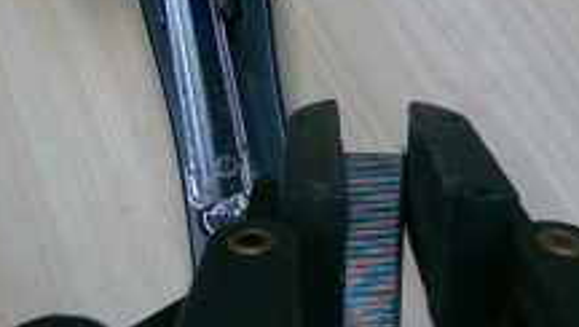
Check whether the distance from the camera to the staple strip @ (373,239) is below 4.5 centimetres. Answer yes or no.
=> No.
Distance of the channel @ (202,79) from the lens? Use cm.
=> About 18.2 centimetres.
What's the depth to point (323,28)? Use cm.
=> About 22.4 centimetres.
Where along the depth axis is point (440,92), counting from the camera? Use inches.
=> About 8.3 inches.
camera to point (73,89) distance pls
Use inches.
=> About 9.1 inches.
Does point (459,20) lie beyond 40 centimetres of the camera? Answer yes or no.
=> No.
